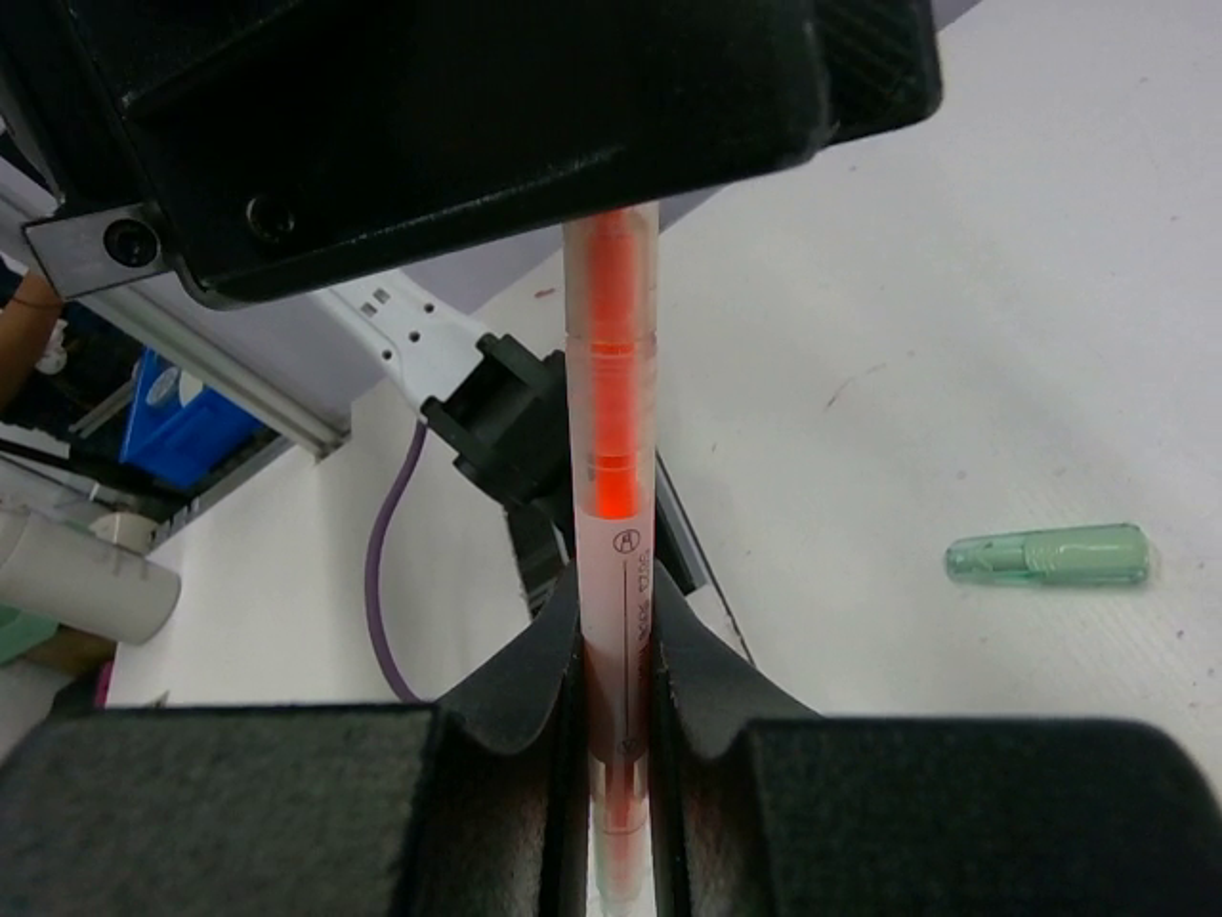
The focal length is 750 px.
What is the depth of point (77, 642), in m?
2.045
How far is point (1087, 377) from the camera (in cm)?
39.3
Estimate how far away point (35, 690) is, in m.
2.091
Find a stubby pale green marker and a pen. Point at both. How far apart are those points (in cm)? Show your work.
Stubby pale green marker: pixel (1089, 554), depth ≈ 33.8 cm
Pen: pixel (608, 247), depth ≈ 7.3 cm
Offset in the image plane ≈ 22.1 cm
Depth offset = 33.8 - 7.3 = 26.5 cm
Straight-line distance = sqrt(offset in the image plane^2 + depth offset^2) = sqrt(22.1^2 + 26.5^2) = 34.5 cm
